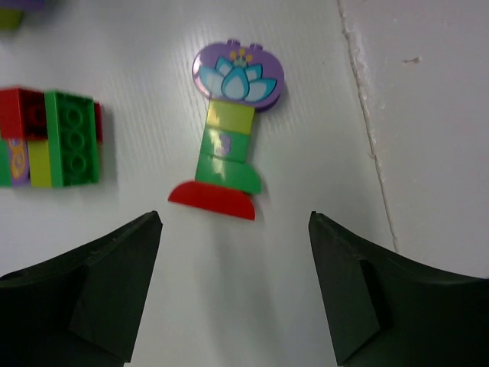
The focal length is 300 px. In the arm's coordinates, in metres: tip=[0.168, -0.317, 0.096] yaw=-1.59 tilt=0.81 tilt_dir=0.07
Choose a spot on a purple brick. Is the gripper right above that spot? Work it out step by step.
Purple brick: pixel (17, 147)
Spot straight below the gripper: (245, 205)
Error right in the picture ≈ -0.154 m
Error up in the picture ≈ 0.042 m
Picture right, in the arm's axes = (cos(yaw), sin(yaw)) = (cos(-1.59), sin(-1.59)) = (-0.019, -1.000)
Picture up, in the arm's axes = (-sin(yaw), cos(yaw)) = (1.000, -0.019)
Move = error right × picture right + error up × picture up = -0.154 × (-0.019, -1.000) + 0.042 × (1.000, -0.019) = (0.045, 0.153) m
New position = tip + move = (0.168, -0.317) + (0.045, 0.153) = (0.213, -0.164) m
Length of the move = √(0.045² + 0.153²) = 0.159 m
Lined up (within 0.02 m)? 0.159 ≥ 0.02, so no
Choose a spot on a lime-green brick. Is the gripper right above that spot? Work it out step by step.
Lime-green brick: pixel (70, 115)
Spot straight below the gripper: (245, 205)
Error right in the picture ≈ -0.118 m
Error up in the picture ≈ 0.064 m
Picture right, in the arm's axes = (cos(yaw), sin(yaw)) = (cos(-1.59), sin(-1.59)) = (-0.019, -1.000)
Picture up, in the arm's axes = (-sin(yaw), cos(yaw)) = (1.000, -0.019)
Move = error right × picture right + error up × picture up = -0.118 × (-0.019, -1.000) + 0.064 × (1.000, -0.019) = (0.066, 0.117) m
New position = tip + move = (0.168, -0.317) + (0.066, 0.117) = (0.234, -0.200) m
Length of the move = √(0.066² + 0.117²) = 0.134 m
Lined up (within 0.02 m)? 0.134 ≥ 0.02, so no
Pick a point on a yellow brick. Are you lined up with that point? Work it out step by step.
Yellow brick: pixel (228, 116)
Spot straight below the gripper: (245, 205)
Error right in the picture ≈ -0.011 m
Error up in the picture ≈ 0.061 m
Picture right, in the arm's axes = (cos(yaw), sin(yaw)) = (cos(-1.59), sin(-1.59)) = (-0.019, -1.000)
Picture up, in the arm's axes = (-sin(yaw), cos(yaw)) = (1.000, -0.019)
Move = error right × picture right + error up × picture up = -0.011 × (-0.019, -1.000) + 0.061 × (1.000, -0.019) = (0.061, 0.010) m
New position = tip + move = (0.168, -0.317) + (0.061, 0.010) = (0.229, -0.307) m
Length of the move = √(0.061² + 0.010²) = 0.062 m
Lined up (within 0.02 m)? 0.062 ≥ 0.02, so no
